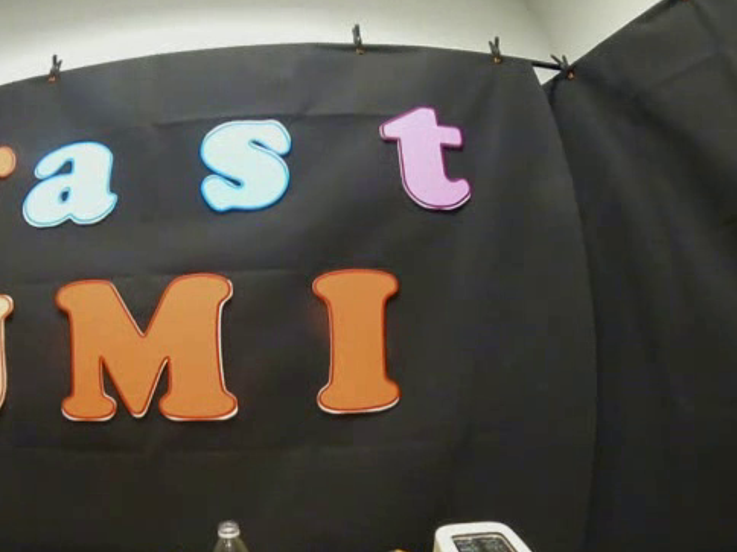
How far off is the point at (322, 516) from the point at (512, 437) in centimeters?
42.8 cm
Compute the depth of the point at (379, 29) in camera coordinates. Answer in centimeters.
140.1 cm
Please compute the straight-line distance between the point at (236, 60) and the point at (379, 29). Answer in centimeters.
55.5 cm
Pick the nearer of the point at (236, 60) and the point at (105, 181).
the point at (105, 181)
Quick check: how far is the point at (579, 28) from the point at (105, 181) in centimeters?
156.1 cm
So how far away from us is the point at (130, 268) in this picture in centimeters?
87.7 cm
